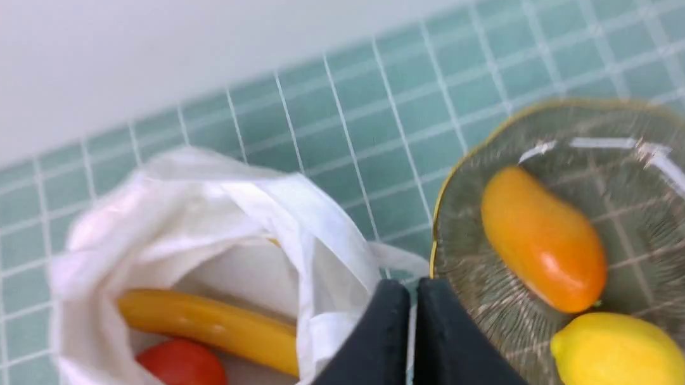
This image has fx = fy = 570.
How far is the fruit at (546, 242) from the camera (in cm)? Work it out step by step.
Real span ≈ 11.5 cm
Endpoints: (488, 183), (599, 295)
Span in pixels = √((599 − 488)² + (295 − 183)²) = 158 px
Depth = focal length × real span / span in pixels = 570 × 11.5 / 158 = 41.5 cm
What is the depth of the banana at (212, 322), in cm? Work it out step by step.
Real span ≈ 3.2 cm
Endpoints: (206, 344), (218, 302)
Span in pixels = √((218 − 206)² + (344 − 302)²) = 44 px
Depth = focal length × real span / span in pixels = 570 × 3.2 / 44 = 41.5 cm
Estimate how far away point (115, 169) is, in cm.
52.2
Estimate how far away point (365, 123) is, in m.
0.512
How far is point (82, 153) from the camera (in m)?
0.531
